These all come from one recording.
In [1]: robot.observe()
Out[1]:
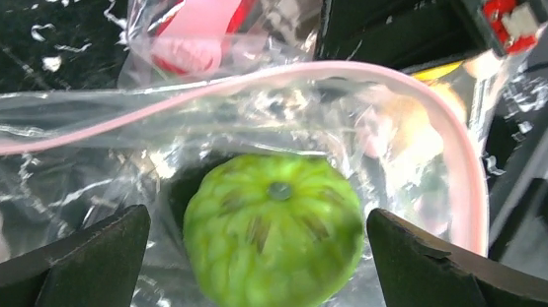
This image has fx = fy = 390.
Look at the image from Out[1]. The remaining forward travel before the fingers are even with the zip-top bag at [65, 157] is 3.1 cm.
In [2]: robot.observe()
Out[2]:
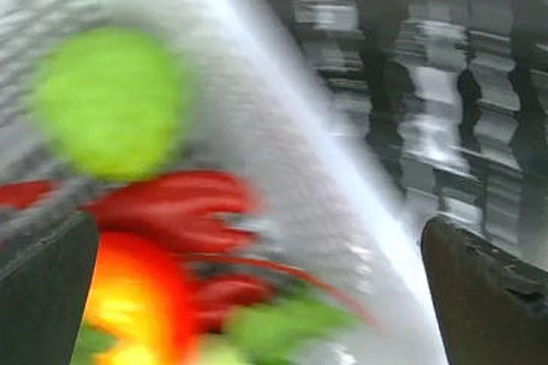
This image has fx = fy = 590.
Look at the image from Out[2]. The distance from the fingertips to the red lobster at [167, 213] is 14.9 cm.
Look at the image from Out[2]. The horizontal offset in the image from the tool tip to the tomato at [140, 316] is 5.2 cm to the left.
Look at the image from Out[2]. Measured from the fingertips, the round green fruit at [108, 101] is 13.9 cm away.
